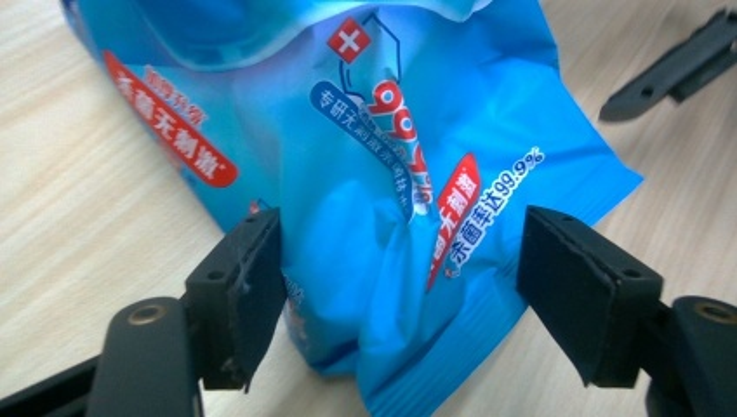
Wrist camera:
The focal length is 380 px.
1. distance from camera to the spot at (423, 256)?
8.5 centimeters
2. Check if the blue wipes pack at (391, 198) is closer to camera than the spot at (628, 259). Answer yes or no.
No
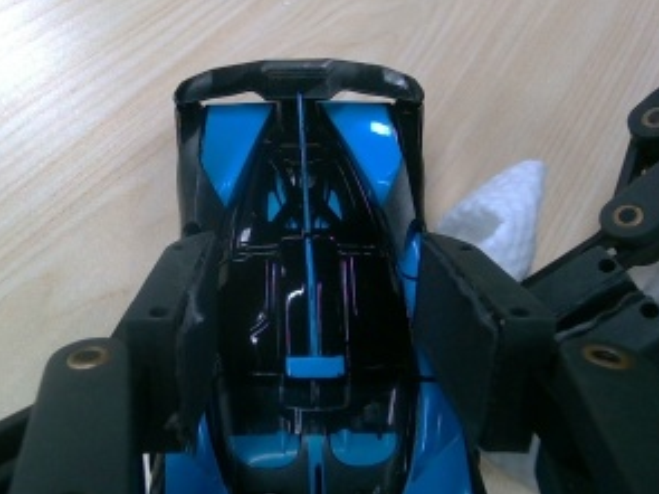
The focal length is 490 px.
3. distance from camera to the spot at (177, 278)?
7.9 centimeters
4. Check if the spot at (564, 99) is closer to camera than the spot at (363, 200). Answer yes or no.
No
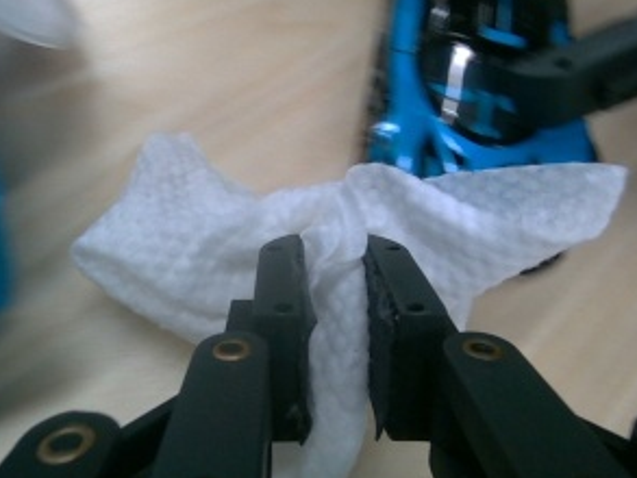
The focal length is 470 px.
5. distance from camera to the white wet wipe at (183, 246)?
9.2 centimeters
6. Check if the spot at (603, 383) is closer to camera than the spot at (229, 31). Answer yes or no.
Yes
